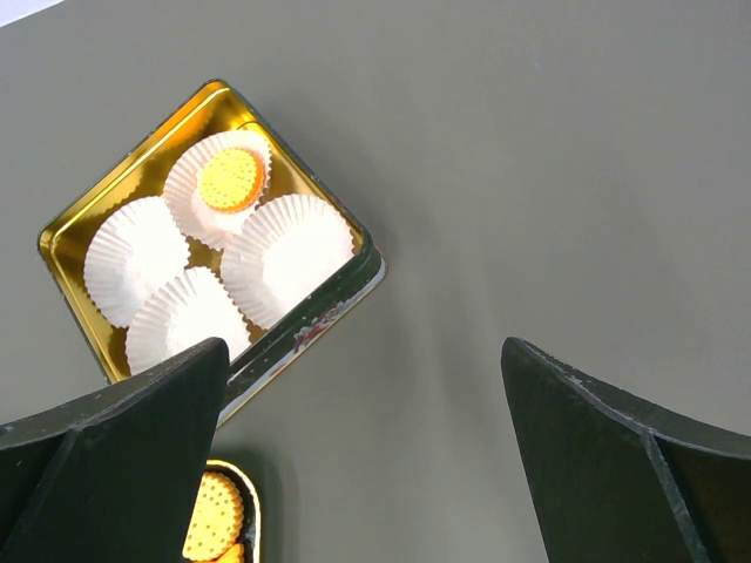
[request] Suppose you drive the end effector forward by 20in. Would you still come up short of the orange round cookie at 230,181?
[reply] No.
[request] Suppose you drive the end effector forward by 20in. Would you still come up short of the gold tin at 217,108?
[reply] No.
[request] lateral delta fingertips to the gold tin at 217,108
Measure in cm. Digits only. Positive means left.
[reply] 10.7
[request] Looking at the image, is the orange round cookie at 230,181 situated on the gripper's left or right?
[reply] left
